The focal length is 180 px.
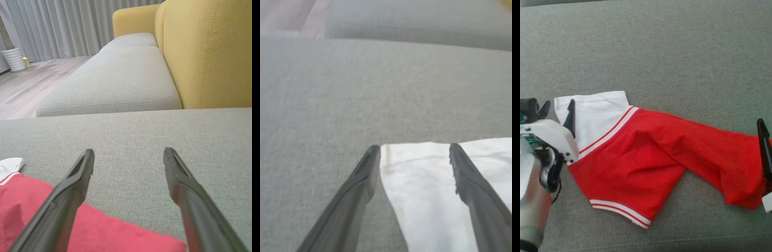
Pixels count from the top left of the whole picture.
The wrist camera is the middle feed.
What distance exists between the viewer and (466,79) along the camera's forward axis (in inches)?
8.34

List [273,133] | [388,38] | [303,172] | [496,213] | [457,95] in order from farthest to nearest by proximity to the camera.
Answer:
[388,38]
[457,95]
[273,133]
[303,172]
[496,213]

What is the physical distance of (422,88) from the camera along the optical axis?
0.197 meters

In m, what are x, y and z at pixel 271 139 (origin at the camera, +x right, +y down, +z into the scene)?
(-0.093, 0.011, 0.155)

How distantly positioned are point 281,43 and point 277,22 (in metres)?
1.058

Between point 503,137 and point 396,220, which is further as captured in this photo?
point 503,137

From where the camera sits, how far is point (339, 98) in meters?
0.186

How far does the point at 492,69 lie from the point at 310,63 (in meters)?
0.239

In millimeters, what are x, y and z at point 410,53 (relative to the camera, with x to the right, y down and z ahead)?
(35, -102, 250)

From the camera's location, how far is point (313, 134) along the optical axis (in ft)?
0.519

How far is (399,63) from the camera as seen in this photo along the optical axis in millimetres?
232

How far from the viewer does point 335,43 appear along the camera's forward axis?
0.264m

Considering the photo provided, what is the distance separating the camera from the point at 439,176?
0.421 ft

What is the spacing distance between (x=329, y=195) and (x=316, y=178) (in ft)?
0.054

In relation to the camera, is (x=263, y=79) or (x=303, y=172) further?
(x=263, y=79)

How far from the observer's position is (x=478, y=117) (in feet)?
0.553

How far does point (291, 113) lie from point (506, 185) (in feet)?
0.642
